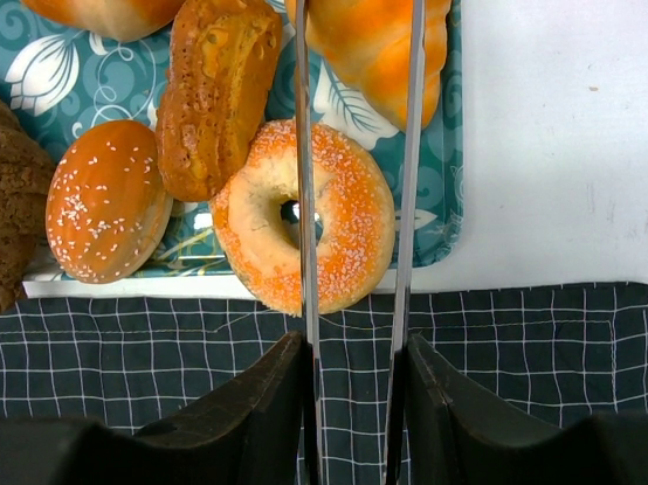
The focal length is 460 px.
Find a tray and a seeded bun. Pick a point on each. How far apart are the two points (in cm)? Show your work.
Tray: pixel (29, 70), depth ~ 24.9 cm
Seeded bun: pixel (107, 199), depth ~ 20.9 cm
Gap across the image ~ 10.1 cm
Depth gap = 24.9 - 20.9 = 4.0 cm
Distance = sqrt(gap across the image**2 + depth gap**2) = sqrt(10.1**2 + 4.0**2) = 10.9 cm
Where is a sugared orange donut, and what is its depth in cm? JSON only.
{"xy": [347, 228], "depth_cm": 20.2}
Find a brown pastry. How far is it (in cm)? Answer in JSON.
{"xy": [216, 95], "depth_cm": 19.8}
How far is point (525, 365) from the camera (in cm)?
24.4
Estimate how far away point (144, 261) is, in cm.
23.7
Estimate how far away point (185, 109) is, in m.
0.20
